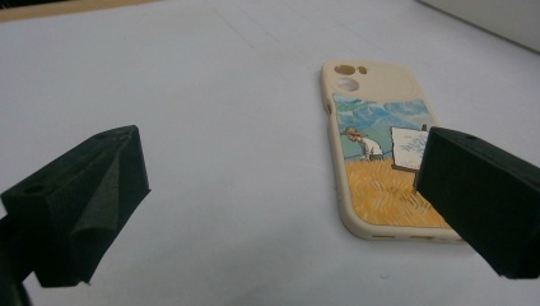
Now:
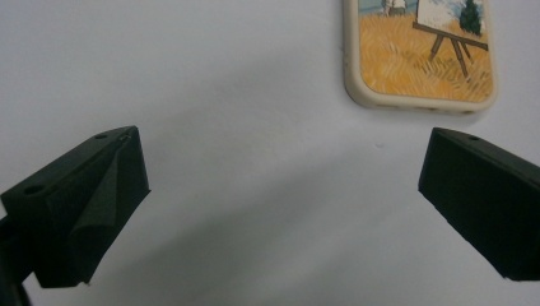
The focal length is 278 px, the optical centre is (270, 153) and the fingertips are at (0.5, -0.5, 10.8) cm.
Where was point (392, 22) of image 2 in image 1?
[373, 165]
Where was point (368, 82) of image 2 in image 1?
[361, 215]
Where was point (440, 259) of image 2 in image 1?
out of view
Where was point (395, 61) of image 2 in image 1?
[382, 196]
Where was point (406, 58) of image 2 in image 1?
[392, 192]
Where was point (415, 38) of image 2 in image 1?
[397, 177]
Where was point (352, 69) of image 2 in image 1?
[345, 204]
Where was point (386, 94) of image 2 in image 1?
[379, 225]
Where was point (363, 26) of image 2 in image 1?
[350, 169]
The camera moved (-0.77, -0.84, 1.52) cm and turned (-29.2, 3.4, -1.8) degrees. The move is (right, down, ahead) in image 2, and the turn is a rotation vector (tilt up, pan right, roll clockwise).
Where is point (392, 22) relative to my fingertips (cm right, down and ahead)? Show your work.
In image 1: (373, 165)
Lens distortion: small
Without the rotation = (373, 165) rotated by (29.2, -3.4, 1.8) degrees = (367, 18)
Shift in x = 367 - 392 = -25 px
Pixels from centre = 367 - 270 = 97 px
Depth = (focal length * move right - pixels from centre * move ahead) / shift = (278 * (-0.77) - 97 * 1.52) / (-25) = (-214.06 - 147.44) / (-25) = -361.5 / (-25) = 14.5 cm
Right of the camera = (x - centre x) * depth / focal length = (392 - 270) * 14.5 / 278 = 6.4 cm
Down from the camera = (y - centre y) * depth / focal length = (22 - 153) * 14.5 / 278 = -6.8 cm
Offset = (right, down, depth) - fingertips = (6.4, -6.8, 14.5) - (0.5, -0.5, 10.8) = (5.9, -6.3, 3.7) cm
Between the fingers? no
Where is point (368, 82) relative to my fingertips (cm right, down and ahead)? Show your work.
In image 1: (361, 215)
Lens distortion: small
Without the rotation = (361, 215) rotated by (29.2, -3.4, 1.8) degrees = (344, 73)
Shift in x = 344 - 368 = -24 px
Pixels from centre = 344 - 270 = 74 px
Depth = (focal length * move right - pixels from centre * move ahead) / shift = (278 * (-0.77) - 74 * 1.52) / (-24) = (-214.06 - 112.48) / (-24) = -326.54 / (-24) = 13.6 cm
Right of the camera = (x - centre x) * depth / focal length = (368 - 270) * 13.6 / 278 = 4.8 cm
Down from the camera = (y - centre y) * depth / focal length = (82 - 153) * 13.6 / 278 = -3.5 cm
Offset = (right, down, depth) - fingertips = (4.8, -3.5, 13.6) - (0.5, -0.5, 10.8) = (4.3, -3.0, 2.8) cm
Between the fingers? no
